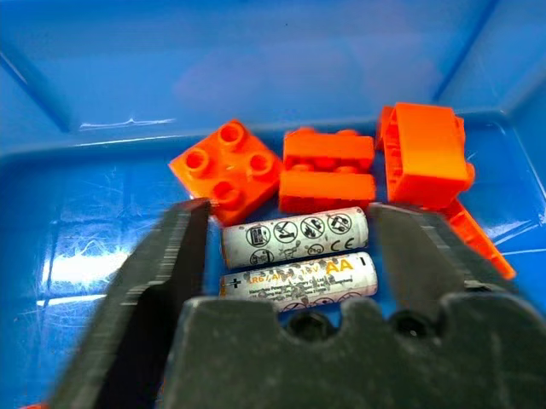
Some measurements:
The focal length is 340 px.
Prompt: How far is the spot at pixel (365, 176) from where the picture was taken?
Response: Around 10.9 cm

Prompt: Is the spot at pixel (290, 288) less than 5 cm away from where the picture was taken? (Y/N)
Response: N

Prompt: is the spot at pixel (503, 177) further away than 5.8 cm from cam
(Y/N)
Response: Y

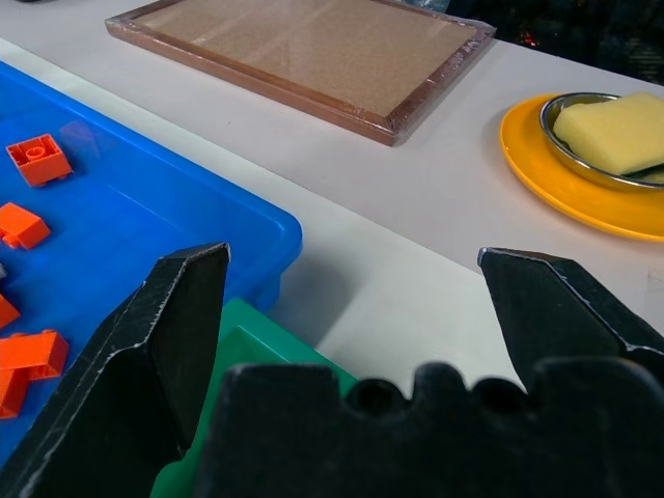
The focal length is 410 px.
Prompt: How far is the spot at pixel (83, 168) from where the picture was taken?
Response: Around 33.0 cm

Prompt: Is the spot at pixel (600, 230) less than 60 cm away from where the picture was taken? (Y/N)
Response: Y

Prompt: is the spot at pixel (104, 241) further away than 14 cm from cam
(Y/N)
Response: Y

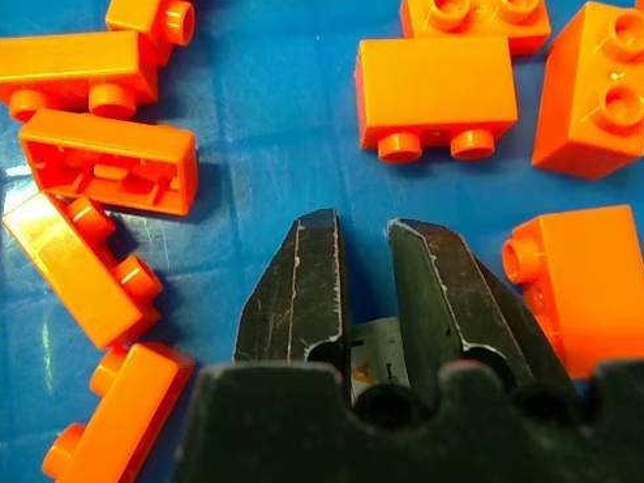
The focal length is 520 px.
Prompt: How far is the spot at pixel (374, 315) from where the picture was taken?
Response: Around 11.1 cm

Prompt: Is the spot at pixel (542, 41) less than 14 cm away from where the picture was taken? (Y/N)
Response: Y

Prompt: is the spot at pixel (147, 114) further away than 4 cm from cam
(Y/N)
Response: Y

